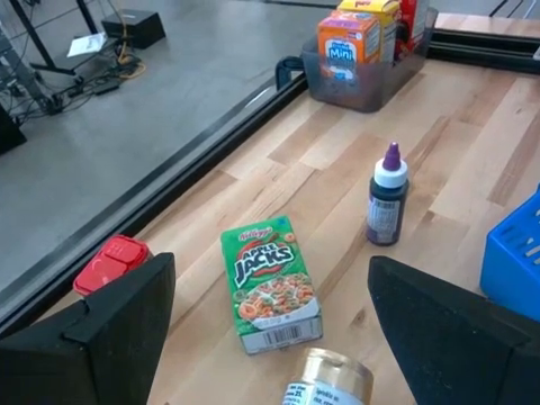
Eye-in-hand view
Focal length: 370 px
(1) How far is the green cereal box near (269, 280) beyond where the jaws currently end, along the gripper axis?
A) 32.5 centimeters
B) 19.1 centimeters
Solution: B) 19.1 centimeters
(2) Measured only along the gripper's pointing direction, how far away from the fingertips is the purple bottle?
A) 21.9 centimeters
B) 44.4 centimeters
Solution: A) 21.9 centimeters
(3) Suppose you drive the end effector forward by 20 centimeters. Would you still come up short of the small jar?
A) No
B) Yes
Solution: A) No
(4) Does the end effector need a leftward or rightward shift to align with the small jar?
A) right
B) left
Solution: A) right
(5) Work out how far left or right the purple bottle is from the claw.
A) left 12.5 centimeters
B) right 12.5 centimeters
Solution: B) right 12.5 centimeters
